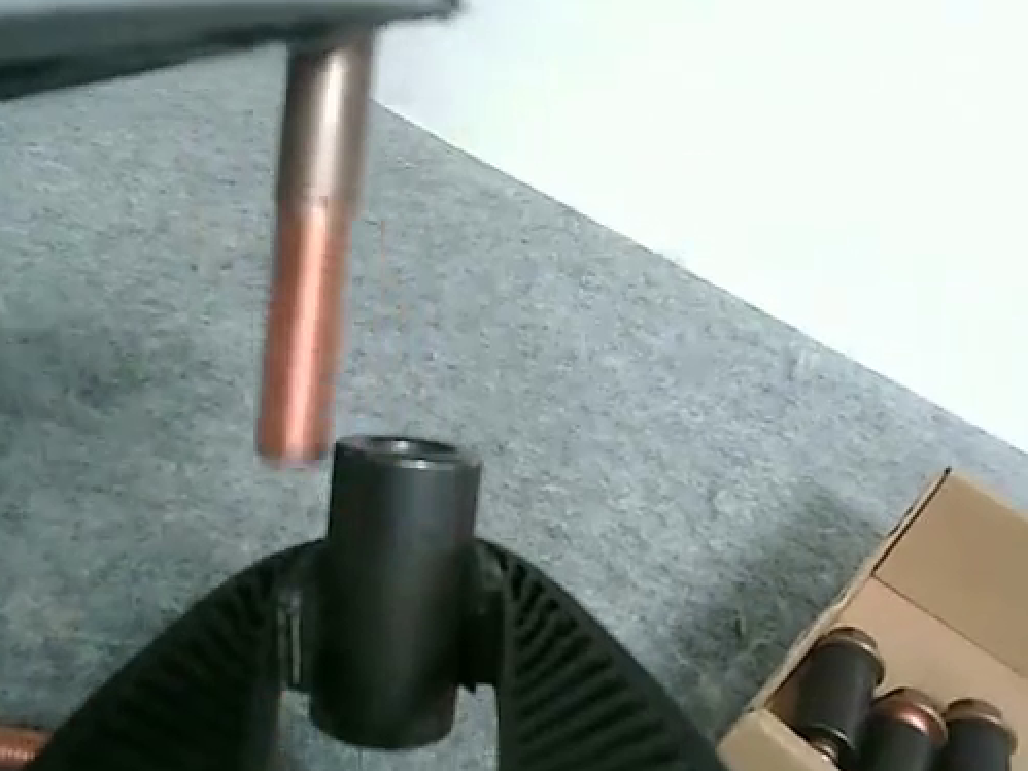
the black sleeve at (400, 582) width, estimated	2 cm
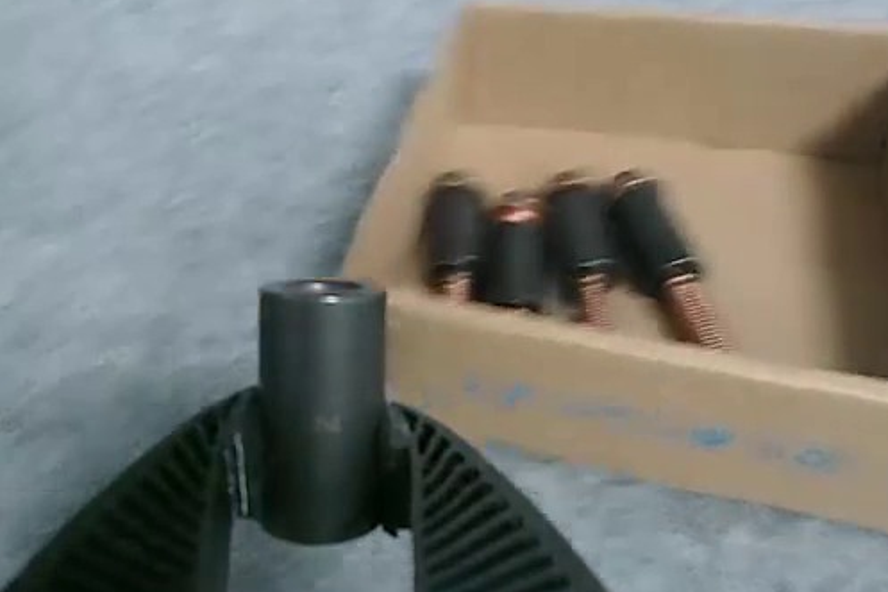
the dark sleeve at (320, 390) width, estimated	2 cm
